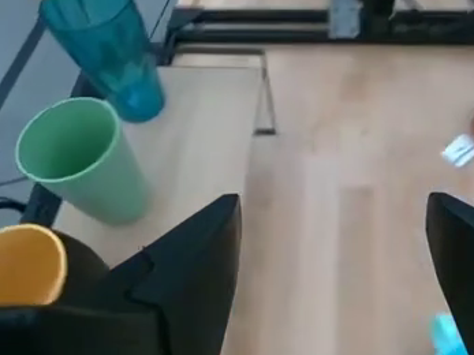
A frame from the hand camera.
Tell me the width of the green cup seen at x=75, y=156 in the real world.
0.07 m.
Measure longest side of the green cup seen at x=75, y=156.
0.12 m.
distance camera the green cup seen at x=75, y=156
0.41 m.
